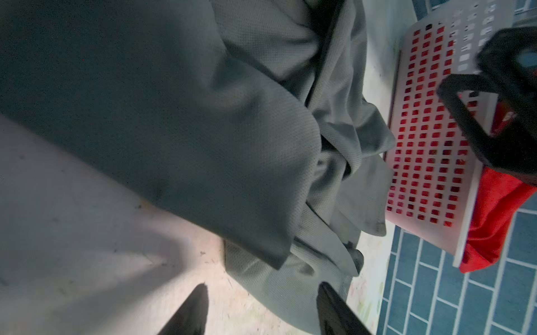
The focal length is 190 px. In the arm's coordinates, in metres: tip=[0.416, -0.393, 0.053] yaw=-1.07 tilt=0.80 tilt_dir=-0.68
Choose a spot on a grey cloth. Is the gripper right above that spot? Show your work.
Grey cloth: at (205, 98)
Where the gripper would land: (218, 258)
Error right in the picture ≈ -0.010 m
Error up in the picture ≈ 0.088 m
Picture right, in the arm's axes = (cos(yaw), sin(yaw)) = (cos(-1.07), sin(-1.07)) = (0.480, -0.877)
Picture up, in the arm's axes = (-sin(yaw), cos(yaw)) = (0.877, 0.480)
Move = error right × picture right + error up × picture up = -0.010 × (0.480, -0.877) + 0.088 × (0.877, 0.480) = (0.072, 0.051) m
Goal = tip + move = (0.416, -0.393) + (0.072, 0.051) = (0.488, -0.342) m
Length of the move = √(0.072² + 0.051²) = 0.088 m
Lined up (within 0.02 m)? 0.088 ≥ 0.02, so no
